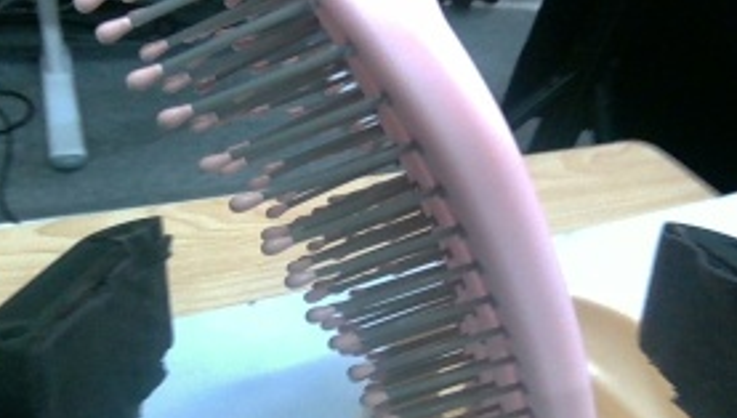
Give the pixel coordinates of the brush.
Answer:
[456,179]

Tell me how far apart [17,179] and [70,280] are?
1305 mm

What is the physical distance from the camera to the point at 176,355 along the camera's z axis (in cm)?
23.1

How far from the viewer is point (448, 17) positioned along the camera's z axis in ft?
7.439

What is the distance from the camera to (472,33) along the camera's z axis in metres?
2.195

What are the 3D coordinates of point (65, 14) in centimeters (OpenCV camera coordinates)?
(-88.5, -56.5, 167.6)

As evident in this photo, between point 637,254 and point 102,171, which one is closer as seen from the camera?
point 637,254

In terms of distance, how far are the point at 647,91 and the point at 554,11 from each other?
27.5cm

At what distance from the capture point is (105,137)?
133.2 cm

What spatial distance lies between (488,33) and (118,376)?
230.8cm

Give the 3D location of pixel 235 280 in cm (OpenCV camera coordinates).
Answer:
(-6.8, 3.7, 29.1)

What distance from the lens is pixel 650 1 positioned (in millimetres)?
1121

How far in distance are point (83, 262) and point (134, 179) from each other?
126.7 centimetres

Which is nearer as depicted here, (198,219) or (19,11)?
(198,219)

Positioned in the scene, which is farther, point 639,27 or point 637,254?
point 639,27

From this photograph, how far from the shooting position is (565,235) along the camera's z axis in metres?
0.360

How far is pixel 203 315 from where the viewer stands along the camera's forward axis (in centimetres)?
24.9

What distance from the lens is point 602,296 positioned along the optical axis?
318 mm
